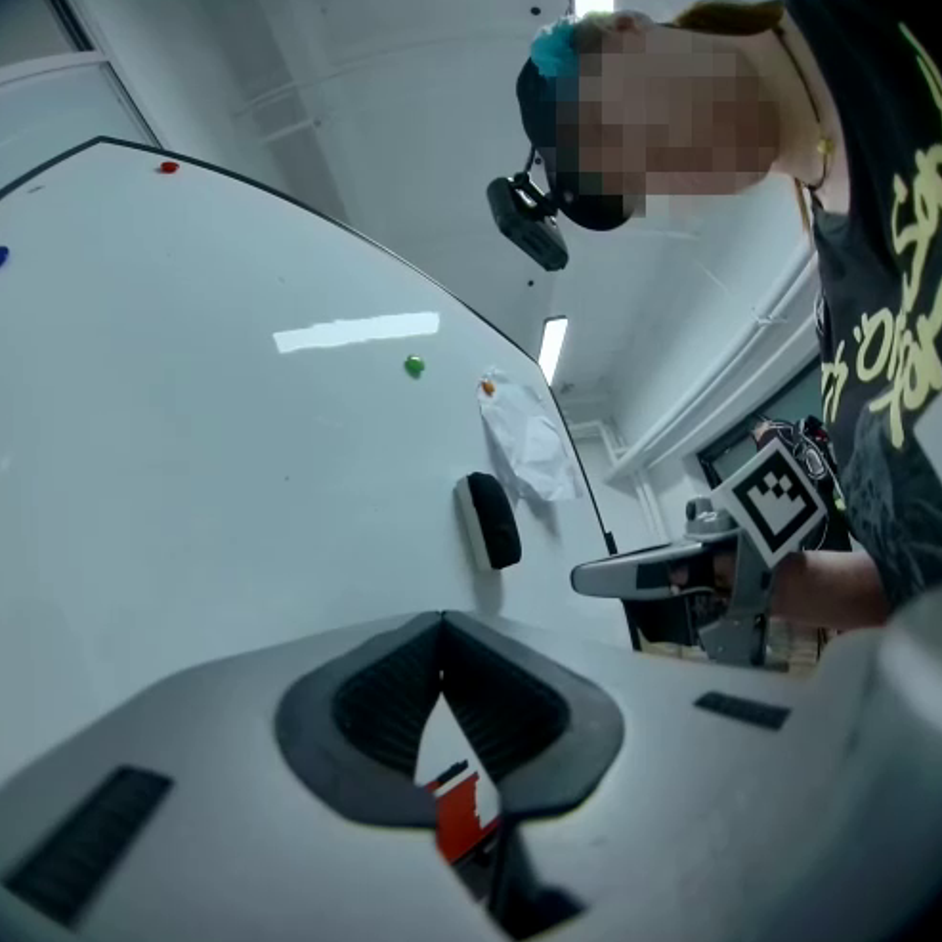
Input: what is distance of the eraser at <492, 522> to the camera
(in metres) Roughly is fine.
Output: Maybe 0.30 metres.
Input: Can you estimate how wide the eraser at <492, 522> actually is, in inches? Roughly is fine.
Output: 2 inches or so.
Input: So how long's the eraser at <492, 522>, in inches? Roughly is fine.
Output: It measures roughly 4 inches.
